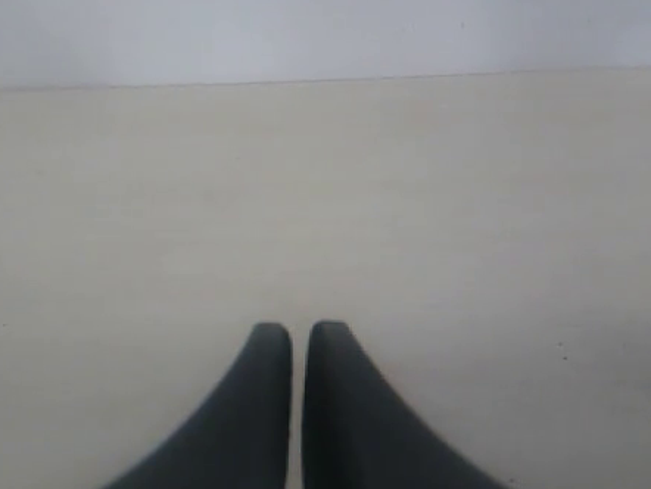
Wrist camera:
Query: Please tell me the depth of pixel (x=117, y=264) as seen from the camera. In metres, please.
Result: 0.441 m
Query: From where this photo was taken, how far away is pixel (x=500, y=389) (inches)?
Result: 13.6 in
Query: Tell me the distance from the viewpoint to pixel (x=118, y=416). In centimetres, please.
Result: 34.6 cm
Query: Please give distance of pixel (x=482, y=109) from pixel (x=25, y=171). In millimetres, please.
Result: 360 mm
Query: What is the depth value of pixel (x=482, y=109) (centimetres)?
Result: 58.7 cm
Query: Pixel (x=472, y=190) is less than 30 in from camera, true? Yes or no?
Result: yes
